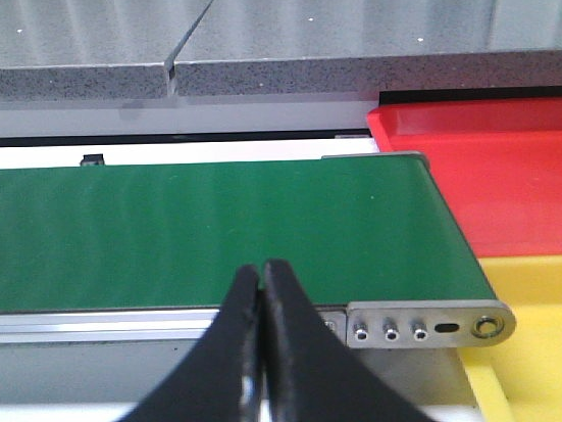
Relative to the red tray at (506, 172), is steering to the right a move away from or toward it?
Toward
Which thirds line could the yellow tray at (542, 341) reach without crossing the centre of the frame: right or left?
Right
Of right or left, which half of the picture lacks the part of the yellow tray at (542, 341)?
Left
If the camera pans steadily, which direction, right or left, keeps the red tray at (506, 172) in view the longest?
Right
